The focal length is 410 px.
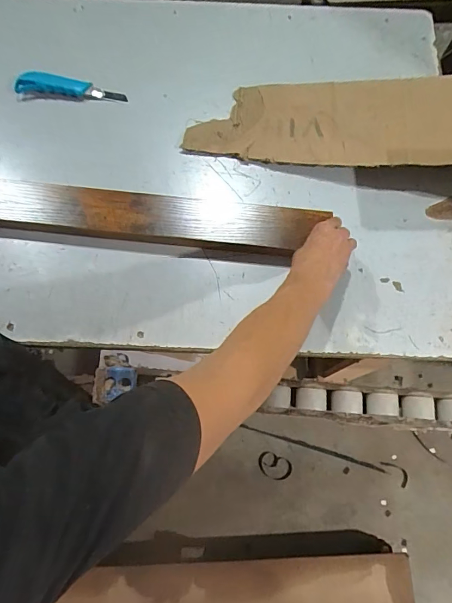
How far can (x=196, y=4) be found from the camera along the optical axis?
31.72 inches

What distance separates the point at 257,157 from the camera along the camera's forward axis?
2.326 feet

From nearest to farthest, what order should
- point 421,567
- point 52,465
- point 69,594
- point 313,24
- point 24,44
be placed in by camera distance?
point 52,465, point 313,24, point 24,44, point 69,594, point 421,567

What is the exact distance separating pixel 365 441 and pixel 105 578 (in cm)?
83.8

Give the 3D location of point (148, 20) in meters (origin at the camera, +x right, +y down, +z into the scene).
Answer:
(-0.155, -0.564, 0.827)

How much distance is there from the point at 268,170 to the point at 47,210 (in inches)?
14.48

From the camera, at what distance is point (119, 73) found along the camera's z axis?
0.94 m

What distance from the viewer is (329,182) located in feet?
2.31

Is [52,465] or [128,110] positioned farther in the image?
[128,110]

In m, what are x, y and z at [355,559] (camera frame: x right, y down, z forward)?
(0.347, 0.690, 1.101)

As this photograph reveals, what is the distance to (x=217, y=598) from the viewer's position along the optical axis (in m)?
1.06

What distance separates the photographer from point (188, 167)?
70.8 centimetres

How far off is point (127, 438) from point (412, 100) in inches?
27.77

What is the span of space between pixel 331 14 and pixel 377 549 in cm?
135.9

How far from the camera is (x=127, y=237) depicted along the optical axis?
2.134ft

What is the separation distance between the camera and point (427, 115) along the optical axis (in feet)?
2.19

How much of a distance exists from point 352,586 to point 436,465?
0.46 metres

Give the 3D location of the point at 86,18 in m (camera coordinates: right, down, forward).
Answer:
(-0.280, -0.570, 0.828)

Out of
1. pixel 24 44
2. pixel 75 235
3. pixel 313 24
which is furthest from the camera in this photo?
pixel 24 44

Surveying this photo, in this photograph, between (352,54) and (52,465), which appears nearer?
(52,465)

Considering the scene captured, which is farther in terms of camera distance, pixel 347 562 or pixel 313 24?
pixel 347 562

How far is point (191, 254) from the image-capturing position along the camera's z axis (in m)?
0.66

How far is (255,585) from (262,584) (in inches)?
0.75
